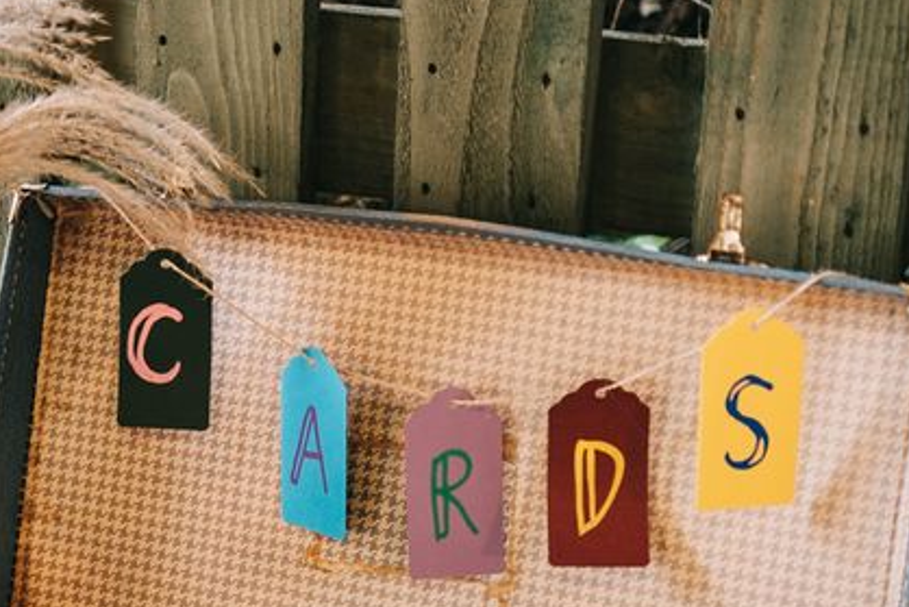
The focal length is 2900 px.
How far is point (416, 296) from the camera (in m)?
1.425
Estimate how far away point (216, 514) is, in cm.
147.7
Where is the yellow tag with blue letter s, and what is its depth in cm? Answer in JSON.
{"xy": [749, 414], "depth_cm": 136.6}
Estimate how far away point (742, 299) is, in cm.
136.6
